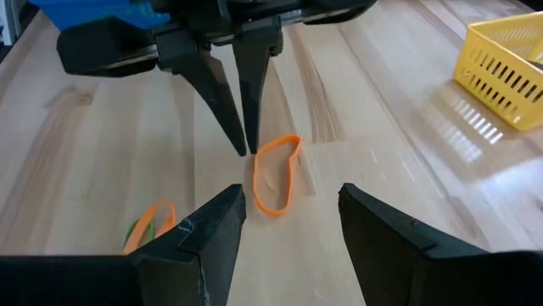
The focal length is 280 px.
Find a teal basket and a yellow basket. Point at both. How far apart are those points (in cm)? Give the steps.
Teal basket: at (69, 13), depth: about 25.6 cm
Yellow basket: at (495, 72), depth: about 26.0 cm
Gap in the image plane: about 40.5 cm
Depth gap = 26.0 - 25.6 = 0.4 cm
Straight-line distance = sqrt(gap in the image plane^2 + depth gap^2) = sqrt(40.5^2 + 0.4^2) = 40.5 cm
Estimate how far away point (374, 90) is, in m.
0.286
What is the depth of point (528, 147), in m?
0.249
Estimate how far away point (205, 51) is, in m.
0.173
